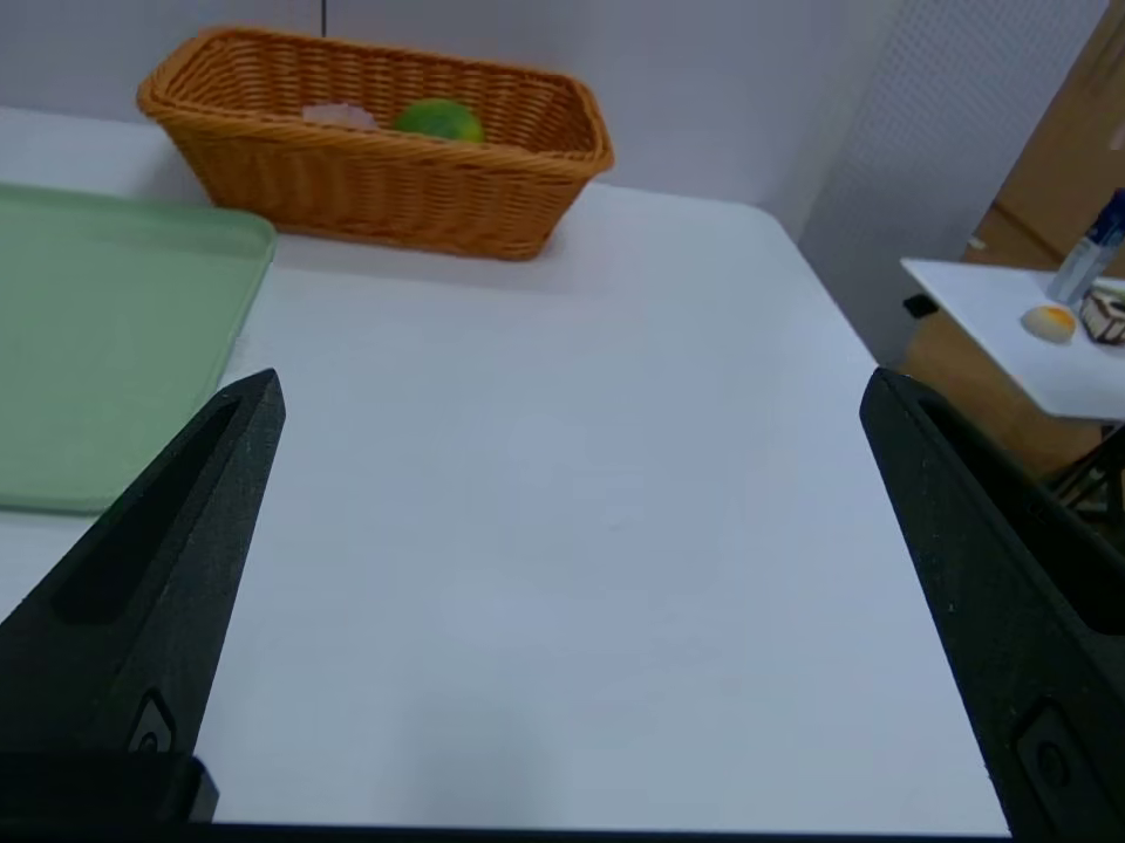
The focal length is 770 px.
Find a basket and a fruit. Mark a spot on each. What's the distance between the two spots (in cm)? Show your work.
Basket: pixel (375, 185), depth ≈ 48.4 cm
Fruit: pixel (443, 115), depth ≈ 56.2 cm
Difference in the image plane ≈ 8.6 cm
Depth difference = 56.2 − 48.4 = 7.8 cm
Total distance = √(difference in the image plane² + depth difference²) = √(8.6² + 7.8²) = 11.6 cm
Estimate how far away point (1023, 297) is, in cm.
106.2
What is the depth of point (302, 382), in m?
0.387
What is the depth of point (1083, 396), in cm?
87.8
